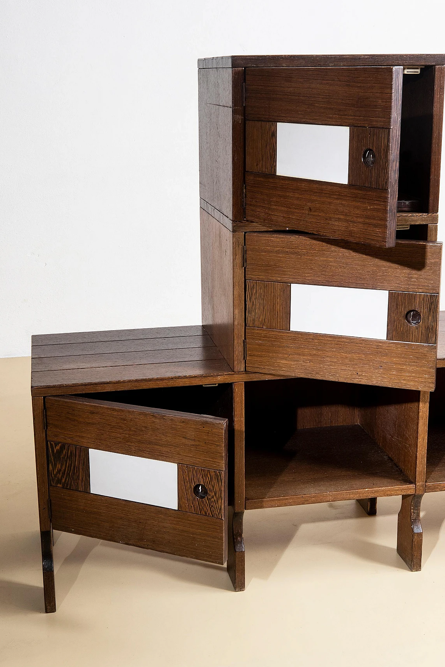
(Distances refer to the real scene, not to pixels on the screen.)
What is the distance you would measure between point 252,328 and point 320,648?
75 cm

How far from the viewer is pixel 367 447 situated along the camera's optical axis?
2258 millimetres

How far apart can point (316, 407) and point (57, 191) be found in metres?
1.99

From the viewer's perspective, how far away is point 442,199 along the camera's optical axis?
13.6ft

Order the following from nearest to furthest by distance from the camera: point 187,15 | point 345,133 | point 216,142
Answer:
point 345,133 → point 216,142 → point 187,15

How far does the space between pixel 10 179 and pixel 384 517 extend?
2428mm

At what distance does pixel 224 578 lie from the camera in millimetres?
2032

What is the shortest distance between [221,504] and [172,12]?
107 inches

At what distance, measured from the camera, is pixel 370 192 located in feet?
5.24

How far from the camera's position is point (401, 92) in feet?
5.26

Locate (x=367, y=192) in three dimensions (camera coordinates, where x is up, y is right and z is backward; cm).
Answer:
(29, 30, -161)

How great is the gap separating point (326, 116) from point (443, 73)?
0.95ft

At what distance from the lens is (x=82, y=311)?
13.0 ft

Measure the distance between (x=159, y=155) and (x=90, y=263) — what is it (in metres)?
0.64

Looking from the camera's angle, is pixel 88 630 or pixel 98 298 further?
pixel 98 298

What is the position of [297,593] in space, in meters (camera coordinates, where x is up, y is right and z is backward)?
(-0.66, 0.19, -1.96)

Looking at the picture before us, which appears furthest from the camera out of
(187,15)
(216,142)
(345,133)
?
(187,15)

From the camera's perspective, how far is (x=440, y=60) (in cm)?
168

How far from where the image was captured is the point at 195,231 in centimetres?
398

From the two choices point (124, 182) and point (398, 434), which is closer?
point (398, 434)

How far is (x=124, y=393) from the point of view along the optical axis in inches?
85.4

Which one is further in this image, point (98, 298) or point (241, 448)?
point (98, 298)

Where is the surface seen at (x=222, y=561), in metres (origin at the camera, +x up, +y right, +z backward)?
(-0.52, 0.00, -1.77)
